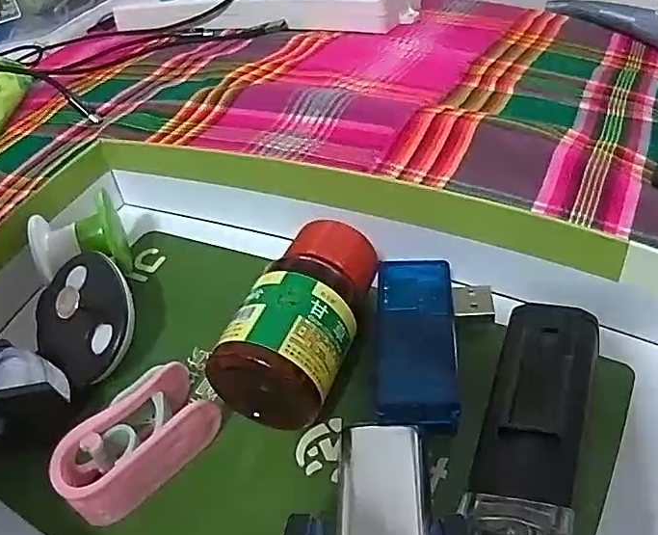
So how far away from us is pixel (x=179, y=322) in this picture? Pixel (x=179, y=322) has a depth from the camera of 19.1 centimetres.
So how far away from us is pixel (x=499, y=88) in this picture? Pixel (x=499, y=88) has a depth from the camera of 30.2 centimetres.
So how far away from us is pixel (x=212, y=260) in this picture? Pixel (x=212, y=260) has a depth from the camera of 21.3 centimetres.
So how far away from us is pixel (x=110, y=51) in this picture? Pixel (x=110, y=51) has a depth from the camera of 43.1 centimetres.
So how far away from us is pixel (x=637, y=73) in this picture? Pixel (x=637, y=73) has a depth from the camera of 31.8 centimetres.
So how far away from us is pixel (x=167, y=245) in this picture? Pixel (x=167, y=245) has a depth from the camera of 22.3 centimetres.
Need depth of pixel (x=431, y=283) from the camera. By my estimate, pixel (x=431, y=283) is 16.8 centimetres from the camera.
